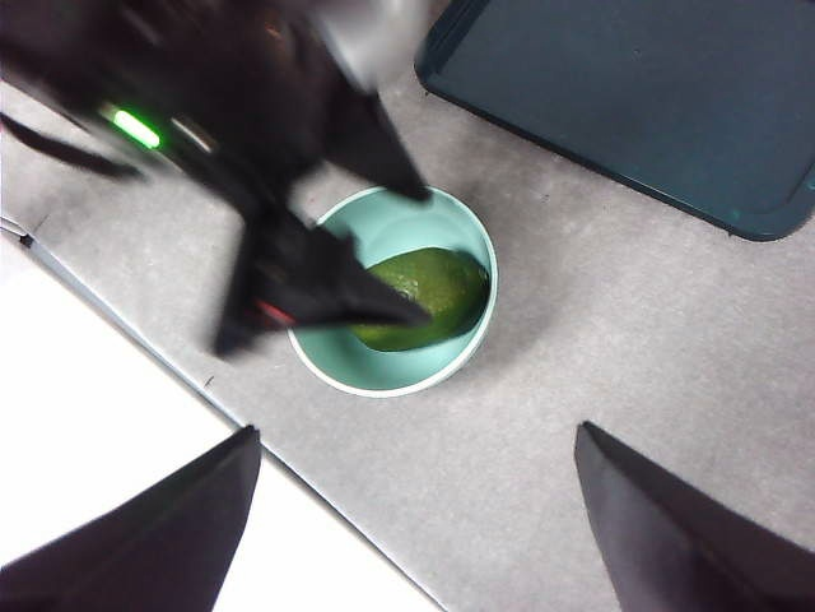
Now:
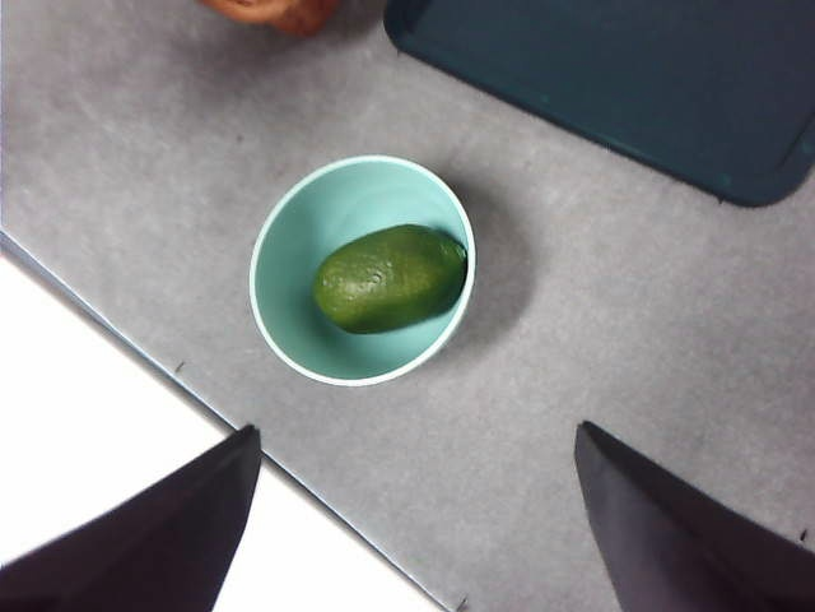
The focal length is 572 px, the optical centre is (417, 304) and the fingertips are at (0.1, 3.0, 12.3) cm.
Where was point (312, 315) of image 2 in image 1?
[339, 331]
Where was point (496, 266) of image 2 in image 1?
[516, 291]
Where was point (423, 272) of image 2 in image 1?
[447, 291]
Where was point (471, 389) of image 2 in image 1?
[490, 408]
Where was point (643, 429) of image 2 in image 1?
[656, 449]
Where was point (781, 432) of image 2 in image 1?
[790, 456]
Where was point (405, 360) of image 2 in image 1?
[426, 375]
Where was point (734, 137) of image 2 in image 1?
[742, 174]
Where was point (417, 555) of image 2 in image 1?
[433, 569]
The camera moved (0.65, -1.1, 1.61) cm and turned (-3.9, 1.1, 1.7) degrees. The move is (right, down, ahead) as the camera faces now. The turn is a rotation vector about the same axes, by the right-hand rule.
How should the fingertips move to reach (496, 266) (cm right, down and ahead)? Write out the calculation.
Match in image 1: (516, 291)
Lens distortion: small
With the camera's turn undone = (516, 291) rotated by (3.9, -1.1, -1.7) degrees = (504, 249)
Disparity in y = 249 - 266 = -17 px
Pixels from centre = 249 - 304 = -55 px
Depth = (focal length * move down - pixels from centre * move ahead) / disparity = (572 * (-1.1) - (-55) * 1.61) / (-17) = (-629.2 - (-88.55)) / (-17) = -540.65 / (-17) = 31.8 cm
Right of the camera = (x - centre x) * depth / focal length = (496 - 417) * 31.8 / 572 = 4.4 cm
Down from the camera = (y - centre y) * depth / focal length = (266 - 304) * 31.8 / 572 = -2.1 cm
Offset = (right, down, depth) - fingertips = (4.4, -2.1, 31.8) - (0.1, 3.0, 12.3) = (4.3, -5.1, 19.5) cm
Is that point where the fingertips would close? no
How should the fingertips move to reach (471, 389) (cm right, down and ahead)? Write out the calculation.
Match in image 1: (490, 408)
Lens distortion: small
With the camera's turn undone = (490, 408) rotated by (3.9, -1.1, -1.7) degrees = (481, 366)
Disparity in y = 366 - 389 = -23 px
Pixels from centre = 366 - 304 = 62 px
Depth = (focal length * move down - pixels from centre * move ahead) / disparity = (572 * (-1.1) - 62 * 1.61) / (-23) = (-629.2 - 99.82) / (-23) = -729.02 / (-23) = 31.7 cm
Right of the camera = (x - centre x) * depth / focal length = (471 - 417) * 31.7 / 572 = 3.0 cm
Down from the camera = (y - centre y) * depth / focal length = (389 - 304) * 31.7 / 572 = 4.7 cm
Offset = (right, down, depth) - fingertips = (3.0, 4.7, 31.7) - (0.1, 3.0, 12.3) = (2.9, 1.7, 19.4) cm
Is that point where the fingertips would close? no
